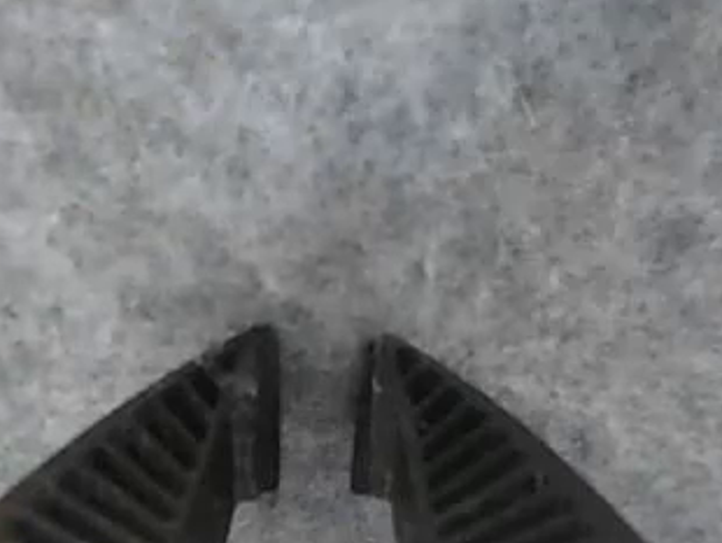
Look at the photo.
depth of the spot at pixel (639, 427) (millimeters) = 127
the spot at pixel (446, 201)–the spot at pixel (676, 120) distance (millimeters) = 26
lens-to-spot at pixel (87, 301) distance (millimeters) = 116
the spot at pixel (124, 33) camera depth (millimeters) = 106
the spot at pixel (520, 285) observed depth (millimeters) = 119
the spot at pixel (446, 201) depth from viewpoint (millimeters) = 115
